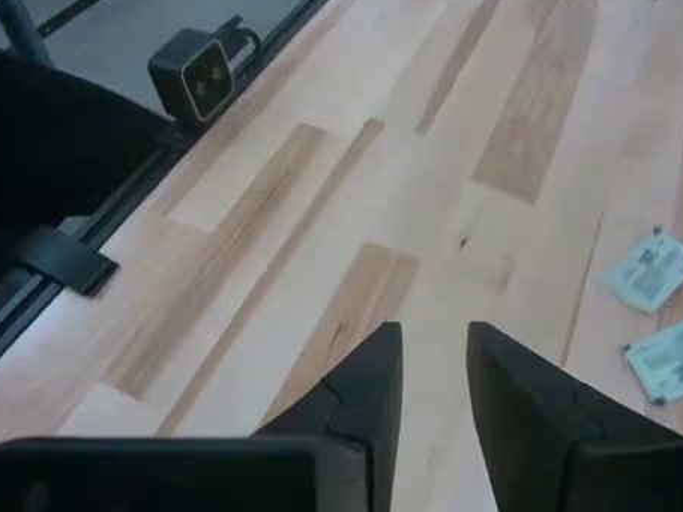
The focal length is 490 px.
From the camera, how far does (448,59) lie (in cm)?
39.8

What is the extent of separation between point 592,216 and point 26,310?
1.130 ft

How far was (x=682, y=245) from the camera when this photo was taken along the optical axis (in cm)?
28.9

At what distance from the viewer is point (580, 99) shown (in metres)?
0.367

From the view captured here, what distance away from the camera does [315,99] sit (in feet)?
1.235

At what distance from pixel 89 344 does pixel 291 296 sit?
11.1cm

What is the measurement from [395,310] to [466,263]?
2.12 inches

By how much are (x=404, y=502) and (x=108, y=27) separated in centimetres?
217.9

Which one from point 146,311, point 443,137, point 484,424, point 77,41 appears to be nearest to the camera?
point 484,424

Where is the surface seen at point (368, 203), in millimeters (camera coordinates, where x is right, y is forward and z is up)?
(18, 320, 34)

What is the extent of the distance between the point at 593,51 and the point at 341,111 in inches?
9.01

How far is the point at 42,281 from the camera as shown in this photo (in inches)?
11.56

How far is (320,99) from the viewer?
0.376 m

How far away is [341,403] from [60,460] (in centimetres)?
3.7

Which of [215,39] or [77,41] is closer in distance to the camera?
[215,39]

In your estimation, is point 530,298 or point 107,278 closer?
point 530,298

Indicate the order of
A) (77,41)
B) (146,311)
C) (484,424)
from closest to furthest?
(484,424), (146,311), (77,41)

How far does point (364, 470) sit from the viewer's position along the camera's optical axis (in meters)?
0.054

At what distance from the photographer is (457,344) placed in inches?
10.43

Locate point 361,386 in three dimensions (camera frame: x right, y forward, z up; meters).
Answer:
(0.003, 0.073, -0.020)

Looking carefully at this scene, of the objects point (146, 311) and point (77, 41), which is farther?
point (77, 41)

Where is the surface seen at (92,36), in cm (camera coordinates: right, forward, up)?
(-92.6, 191.6, 82.1)

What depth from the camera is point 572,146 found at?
341mm
